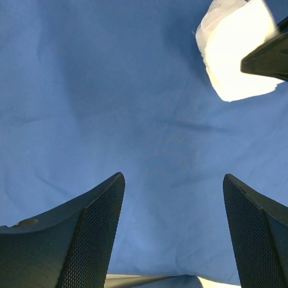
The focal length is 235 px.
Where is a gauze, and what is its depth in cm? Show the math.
Position in the image: (237, 54)
Endpoints: (202, 55), (265, 41)
Size in the image = √((265 - 202)² + (55 - 41)²) = 65 px
Real size ≈ 5.1 cm
Distance from the camera = focal length × real size / size in the image = 235 × 5.1 / 65 = 18.4 cm
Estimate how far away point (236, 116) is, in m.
0.26
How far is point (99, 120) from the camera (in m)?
0.22
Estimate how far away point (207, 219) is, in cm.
29.6
